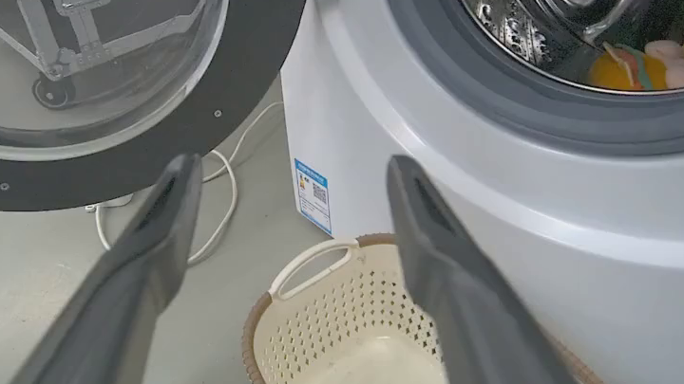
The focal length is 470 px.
### What's the distance from my viewpoint to pixel (24, 188) in metres? Just the number.
0.402

### Pixel (602, 78) vs pixel (593, 341), which is nearer the lens?
pixel (593, 341)

### Check which of pixel (59, 183) and pixel (104, 131) is farther from the camera.
pixel (59, 183)

### Give the 3D distance separating pixel (602, 78) and pixel (67, 164). Answer in metres. Just the number.
0.574

### From where this photo was taken, how far away is pixel (67, 164) in metres? Just the number.
0.411

### Check: pixel (576, 260) nearer than 1 meter to camera? (Y/N)
Y

